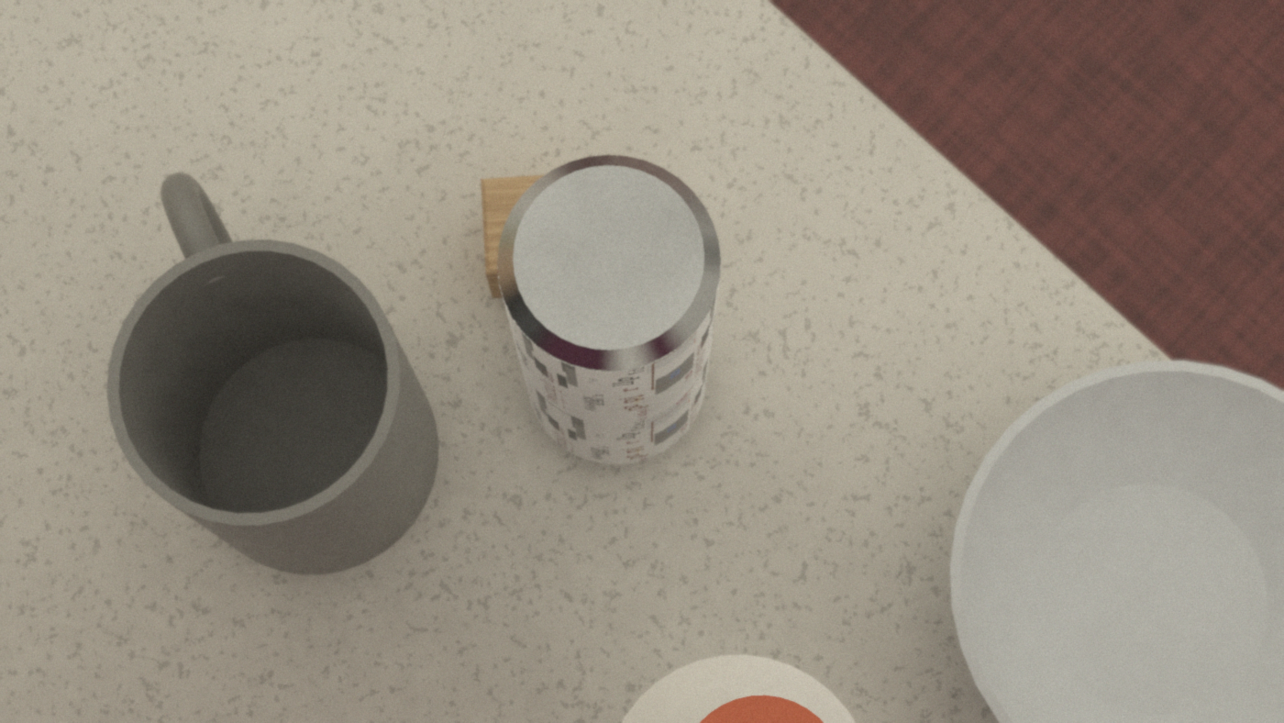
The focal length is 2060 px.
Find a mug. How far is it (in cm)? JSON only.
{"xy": [271, 398], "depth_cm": 60.8}
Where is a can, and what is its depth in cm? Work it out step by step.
Pixel: (612, 305)
Opposite edges: (512, 336), (719, 280)
Size in the image = √((719 - 512)² + (336 - 280)²) = 214 px
True size ≈ 5.1 cm
Depth = focal length · true size / size in the image = 2060 · 5.1 / 214 = 49.1 cm
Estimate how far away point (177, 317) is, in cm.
53.9
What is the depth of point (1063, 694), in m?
0.58
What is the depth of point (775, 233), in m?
0.62
